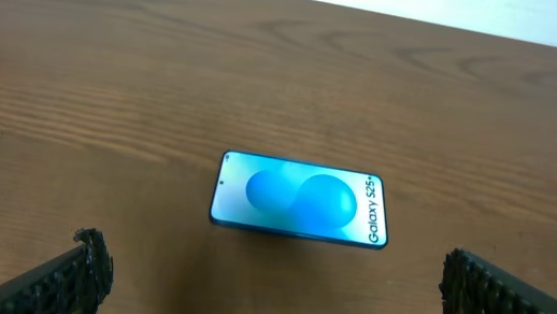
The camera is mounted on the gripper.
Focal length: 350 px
Do you think the point at <125, 204> or the point at <485, 162> is closer to the camera?
The point at <125, 204>.
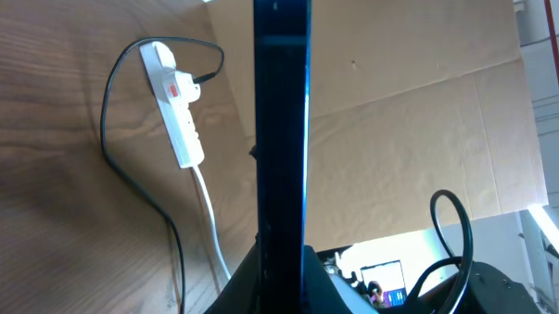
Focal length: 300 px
Do you think the point at <18, 155> or the point at <354, 270> is closer to the camera?
The point at <18, 155>.
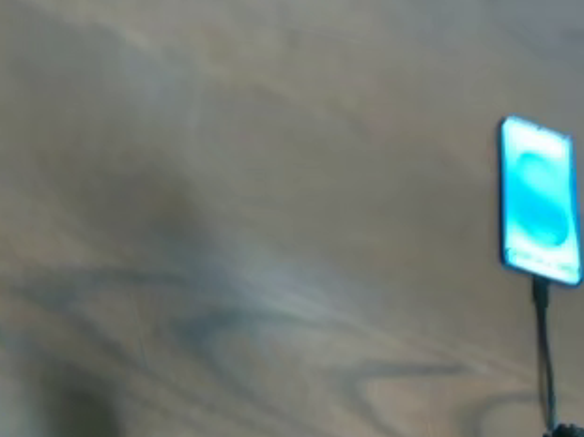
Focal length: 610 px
Do you think the point at <51, 269> or the point at <271, 235> is closer to the camera?
The point at <51, 269>.
